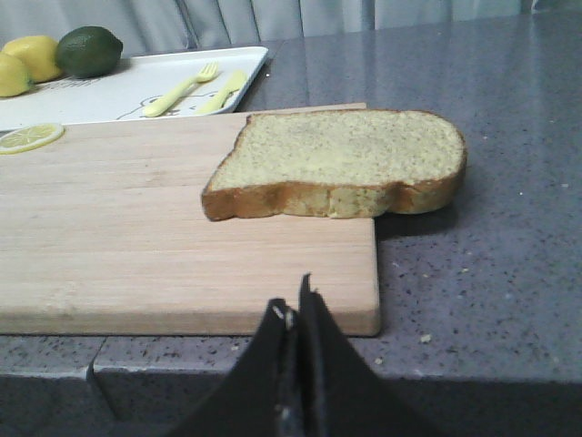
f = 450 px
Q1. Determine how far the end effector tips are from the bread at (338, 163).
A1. about 153 millimeters

